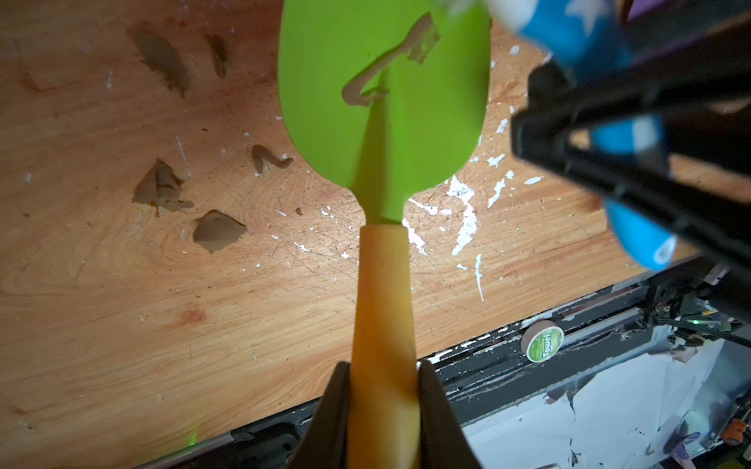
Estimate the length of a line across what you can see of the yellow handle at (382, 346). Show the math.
Real size ~ 1.9 cm
Endpoints: (353, 346), (415, 347)
Size in the image = sqrt((415 - 353)**2 + (347 - 346)**2) = 62 px
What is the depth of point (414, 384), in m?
0.075
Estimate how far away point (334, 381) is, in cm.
8.2
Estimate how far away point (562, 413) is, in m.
0.355
